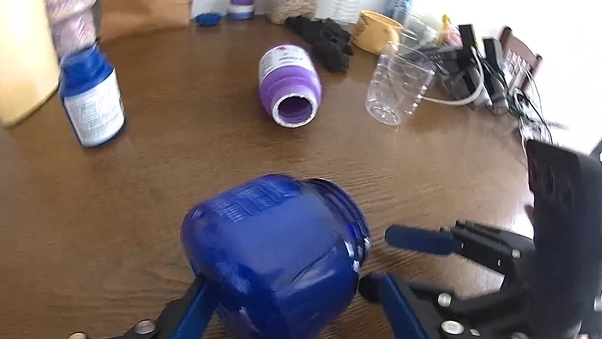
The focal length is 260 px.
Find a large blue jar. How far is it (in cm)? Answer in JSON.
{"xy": [279, 246], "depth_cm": 9.2}
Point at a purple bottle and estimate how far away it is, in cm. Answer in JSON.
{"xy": [289, 79], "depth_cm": 22.4}
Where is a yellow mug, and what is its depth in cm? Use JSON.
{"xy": [374, 29], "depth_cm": 41.2}
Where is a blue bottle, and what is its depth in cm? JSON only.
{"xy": [88, 83], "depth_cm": 15.6}
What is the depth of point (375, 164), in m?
0.262
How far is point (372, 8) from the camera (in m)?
0.551
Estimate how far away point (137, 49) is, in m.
0.333
